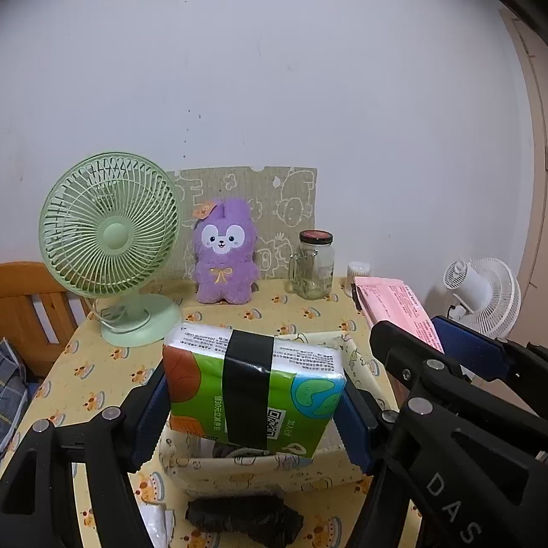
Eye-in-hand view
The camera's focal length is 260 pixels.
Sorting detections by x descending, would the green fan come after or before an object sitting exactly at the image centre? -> after
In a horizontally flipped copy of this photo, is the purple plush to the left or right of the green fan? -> left
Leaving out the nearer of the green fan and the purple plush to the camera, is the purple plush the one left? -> yes
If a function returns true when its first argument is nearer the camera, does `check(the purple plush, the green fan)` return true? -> no
